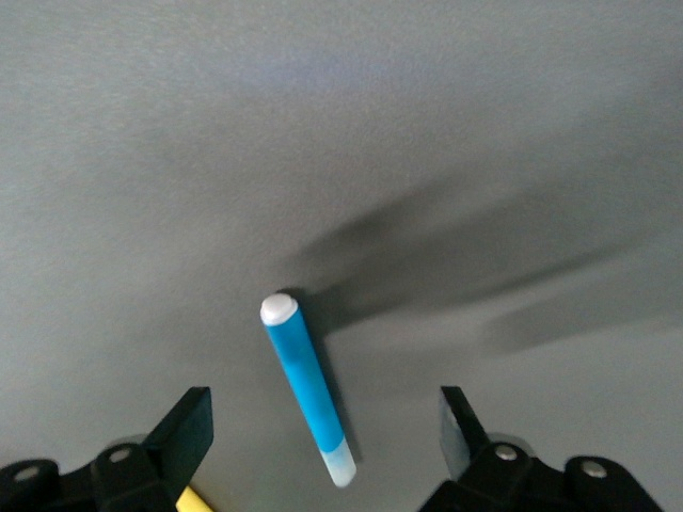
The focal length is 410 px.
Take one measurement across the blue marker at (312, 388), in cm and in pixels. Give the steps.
Real size: about 1.3 cm
Endpoints: (296, 396), (324, 383)
Size in pixels = sqrt((324 - 296)^2 + (396 - 383)^2) = 31 px
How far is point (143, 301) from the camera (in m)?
0.170
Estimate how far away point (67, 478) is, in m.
0.105
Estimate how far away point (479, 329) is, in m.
0.158
